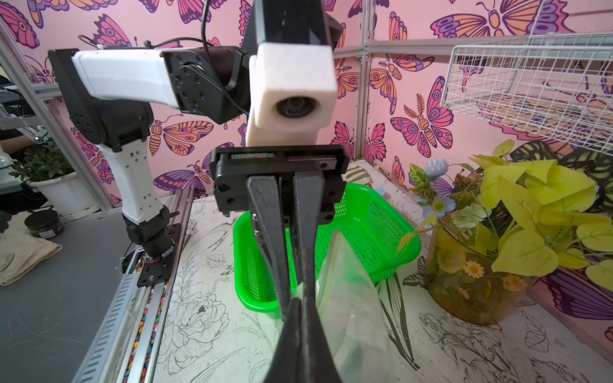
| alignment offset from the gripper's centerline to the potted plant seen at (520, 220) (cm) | 25 to the right, 5 down |
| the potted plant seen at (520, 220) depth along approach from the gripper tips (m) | 0.14 |
